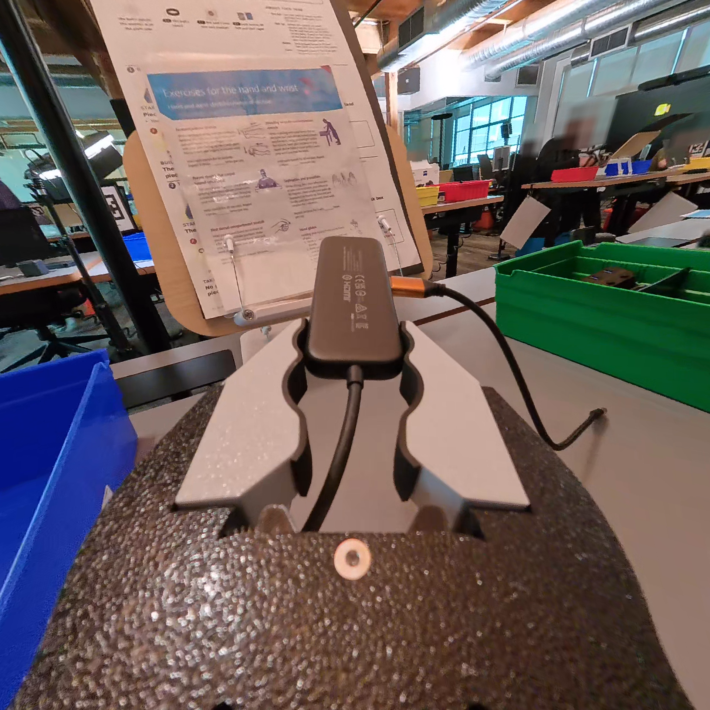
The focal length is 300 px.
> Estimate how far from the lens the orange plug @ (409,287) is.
Roughly 15.8 centimetres.
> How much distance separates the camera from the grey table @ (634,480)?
Roughly 22.9 centimetres.
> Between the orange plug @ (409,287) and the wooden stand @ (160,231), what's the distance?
Roughly 29.9 centimetres.
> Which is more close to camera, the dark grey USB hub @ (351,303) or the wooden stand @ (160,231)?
The dark grey USB hub.
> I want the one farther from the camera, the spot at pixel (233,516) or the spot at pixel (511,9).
The spot at pixel (511,9).
